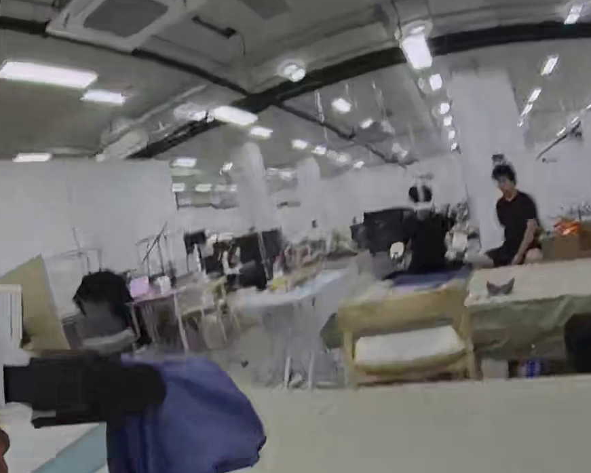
From the viewpoint of this photo, the spot at pixel x=474, y=200 is 19.9 ft away.
From the viewpoint of this photo, the spot at pixel x=517, y=384 is 3.0 ft away.
From the viewpoint of this photo, the spot at pixel x=154, y=60 is 14.6 ft away.
From the viewpoint of this photo, the spot at pixel x=527, y=404 is 2.6 ft away.
From the viewpoint of this photo, the spot at pixel x=12, y=222 is 13.8 ft away.
From the viewpoint of this photo, the spot at pixel x=439, y=250 is 10.4 ft away.
The direct distance between the spot at pixel x=474, y=200 and the spot at pixel x=154, y=60 works out to 17.2 ft.
